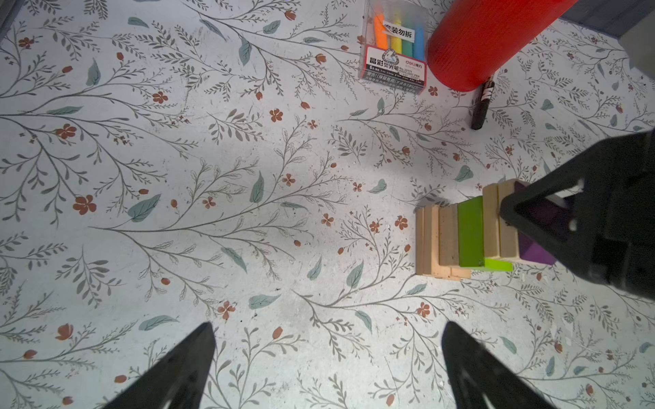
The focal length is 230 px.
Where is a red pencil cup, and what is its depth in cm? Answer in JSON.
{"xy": [478, 43], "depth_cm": 29.0}
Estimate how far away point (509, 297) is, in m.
0.292
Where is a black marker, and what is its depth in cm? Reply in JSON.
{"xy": [482, 106], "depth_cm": 33.9}
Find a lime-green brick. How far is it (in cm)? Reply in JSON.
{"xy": [471, 233], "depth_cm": 21.4}
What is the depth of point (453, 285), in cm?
28.0
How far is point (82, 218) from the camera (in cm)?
21.8
